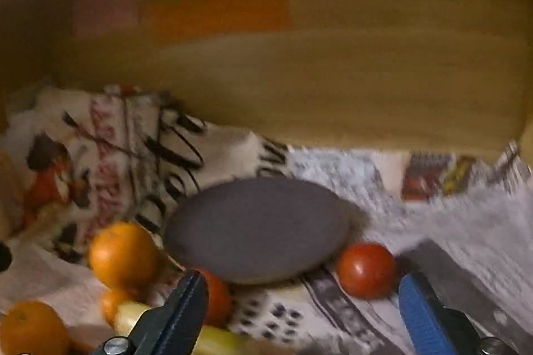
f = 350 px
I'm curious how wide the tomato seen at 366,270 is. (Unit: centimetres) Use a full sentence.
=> The real width of the tomato seen at 366,270 is roughly 4.8 cm.
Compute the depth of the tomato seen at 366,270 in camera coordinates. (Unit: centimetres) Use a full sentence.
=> The estimated depth of the tomato seen at 366,270 from the camera is 27.0 cm.
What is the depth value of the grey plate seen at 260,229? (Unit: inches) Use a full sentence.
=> In camera coordinates, the grey plate seen at 260,229 has a depth of 14.5 in.
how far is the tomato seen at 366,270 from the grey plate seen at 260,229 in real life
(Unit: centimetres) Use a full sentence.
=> The real-world distance between the grey plate seen at 260,229 and the tomato seen at 366,270 is approximately 13.9 cm.
